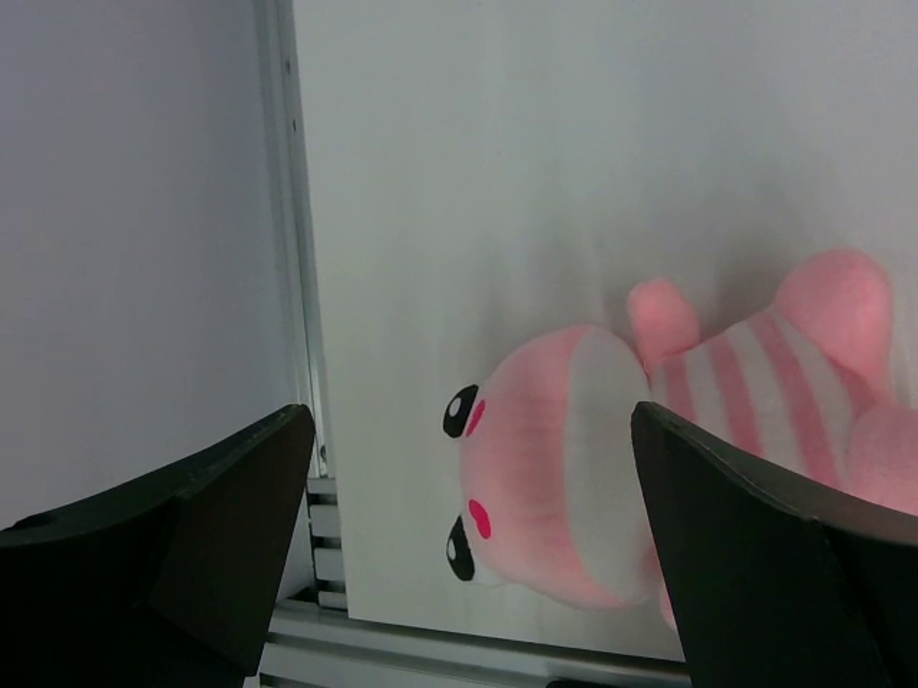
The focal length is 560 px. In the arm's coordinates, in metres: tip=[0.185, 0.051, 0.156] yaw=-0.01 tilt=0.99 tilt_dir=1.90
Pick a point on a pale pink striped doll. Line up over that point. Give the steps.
Pale pink striped doll: at (792, 386)
Where the gripper would land: (552, 402)
Error right in the image ≈ 0.078 m
Error up in the image ≈ 0.007 m
Image right, in the arm's axes = (cos(yaw), sin(yaw)) = (cos(-0.01), sin(-0.01)) = (1.000, -0.010)
Image up, in the arm's axes = (-sin(yaw), cos(yaw)) = (0.010, 1.000)
Move = error right × image right + error up × image up = 0.078 × (1.000, -0.010) + 0.007 × (0.010, 1.000) = (0.078, 0.006) m
Target = tip + move = (0.185, 0.051) + (0.078, 0.006) = (0.263, 0.057) m
Distance to move = √(0.078² + 0.006²) = 0.078 m
Already lined up (within 0.02 m)? 0.078 ≥ 0.02, so no
